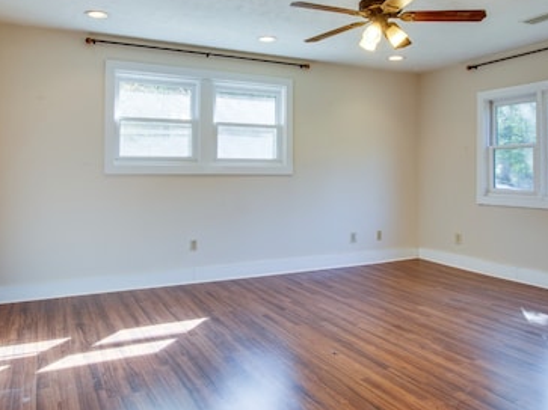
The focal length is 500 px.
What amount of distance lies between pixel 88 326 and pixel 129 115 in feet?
6.75

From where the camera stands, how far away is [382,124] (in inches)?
245

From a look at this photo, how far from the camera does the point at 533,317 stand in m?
3.97

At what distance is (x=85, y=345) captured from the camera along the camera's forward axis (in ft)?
11.3

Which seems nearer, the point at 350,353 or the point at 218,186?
the point at 350,353

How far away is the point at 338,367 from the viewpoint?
3.05m

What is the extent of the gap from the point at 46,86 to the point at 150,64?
0.97m

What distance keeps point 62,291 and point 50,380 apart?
1.86 meters

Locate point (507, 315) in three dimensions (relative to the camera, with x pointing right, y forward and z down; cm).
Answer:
(189, 401, 89)

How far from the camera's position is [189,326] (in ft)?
12.5

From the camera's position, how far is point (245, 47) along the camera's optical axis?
16.6 feet

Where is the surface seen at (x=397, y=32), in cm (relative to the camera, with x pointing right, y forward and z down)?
(85, 331, -118)

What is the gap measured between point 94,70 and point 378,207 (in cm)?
365

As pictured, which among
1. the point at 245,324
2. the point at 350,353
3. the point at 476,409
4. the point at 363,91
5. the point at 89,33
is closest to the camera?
the point at 476,409

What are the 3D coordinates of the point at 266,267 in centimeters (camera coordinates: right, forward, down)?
(-8, 558, 69)

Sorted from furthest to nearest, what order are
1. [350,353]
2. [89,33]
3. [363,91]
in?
1. [363,91]
2. [89,33]
3. [350,353]

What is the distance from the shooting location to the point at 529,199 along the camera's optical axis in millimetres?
5042

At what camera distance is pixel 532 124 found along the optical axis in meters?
5.06

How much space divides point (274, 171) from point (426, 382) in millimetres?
3180

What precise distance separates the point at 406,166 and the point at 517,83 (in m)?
1.76

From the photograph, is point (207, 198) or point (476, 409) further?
point (207, 198)

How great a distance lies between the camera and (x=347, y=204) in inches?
239

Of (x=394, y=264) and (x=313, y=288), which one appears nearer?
(x=313, y=288)
